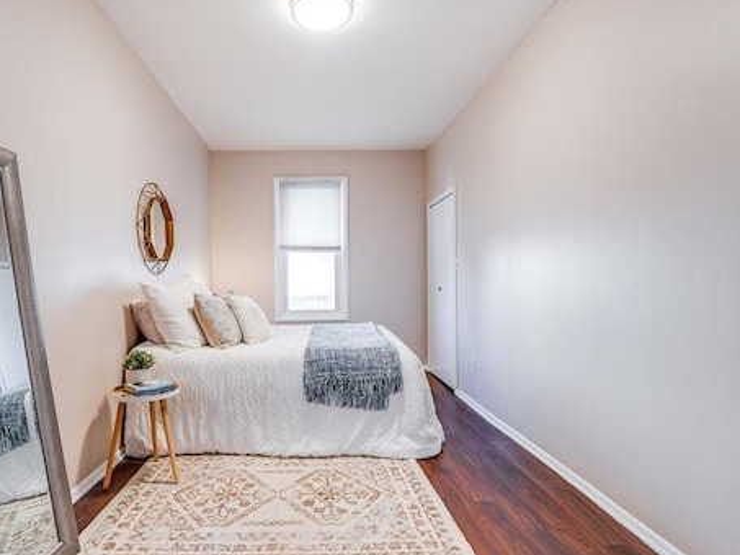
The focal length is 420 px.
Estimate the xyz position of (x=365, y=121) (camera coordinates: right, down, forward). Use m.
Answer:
(-0.08, -1.48, 4.09)

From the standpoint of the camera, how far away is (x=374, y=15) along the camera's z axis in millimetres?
2471

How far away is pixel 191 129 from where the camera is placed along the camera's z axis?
3989 mm

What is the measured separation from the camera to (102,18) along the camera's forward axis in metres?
2.25

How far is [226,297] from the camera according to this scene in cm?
305

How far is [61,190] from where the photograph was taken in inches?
71.8

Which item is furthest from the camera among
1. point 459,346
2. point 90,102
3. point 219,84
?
point 459,346

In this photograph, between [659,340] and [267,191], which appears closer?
[659,340]

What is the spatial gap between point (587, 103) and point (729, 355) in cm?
131

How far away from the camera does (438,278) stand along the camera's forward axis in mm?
4621

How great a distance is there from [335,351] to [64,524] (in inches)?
60.5

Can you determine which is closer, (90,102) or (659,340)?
(659,340)

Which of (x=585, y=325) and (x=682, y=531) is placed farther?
(x=585, y=325)

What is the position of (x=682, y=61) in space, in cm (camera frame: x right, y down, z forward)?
(110, -77, 168)

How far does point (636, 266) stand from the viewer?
6.25 feet

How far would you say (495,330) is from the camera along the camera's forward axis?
3209mm

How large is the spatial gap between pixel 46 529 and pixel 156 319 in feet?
4.36

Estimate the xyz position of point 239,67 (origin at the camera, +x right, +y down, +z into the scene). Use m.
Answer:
(-0.94, -1.47, 2.94)

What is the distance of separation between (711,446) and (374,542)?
1.23 metres

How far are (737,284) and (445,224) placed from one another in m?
2.97

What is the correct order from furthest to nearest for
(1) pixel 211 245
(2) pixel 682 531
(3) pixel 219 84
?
1. (1) pixel 211 245
2. (3) pixel 219 84
3. (2) pixel 682 531

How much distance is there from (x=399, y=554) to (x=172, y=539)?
2.97 ft

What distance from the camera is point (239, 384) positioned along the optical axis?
2.40 metres
